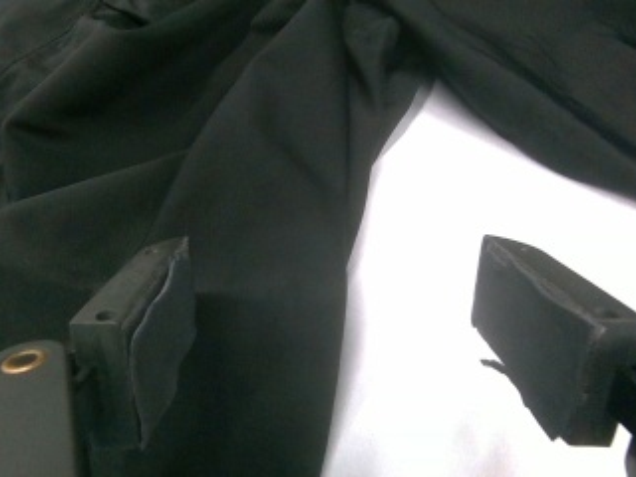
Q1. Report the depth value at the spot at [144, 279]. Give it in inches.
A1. 3.2

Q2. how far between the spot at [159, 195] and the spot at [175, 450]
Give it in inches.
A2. 3.2

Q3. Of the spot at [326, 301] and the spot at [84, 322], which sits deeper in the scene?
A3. spot at [326, 301]

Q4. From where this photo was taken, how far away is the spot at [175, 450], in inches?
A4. 3.9

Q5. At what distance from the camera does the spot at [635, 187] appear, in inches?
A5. 6.5

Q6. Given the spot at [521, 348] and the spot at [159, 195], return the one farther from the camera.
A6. spot at [159, 195]

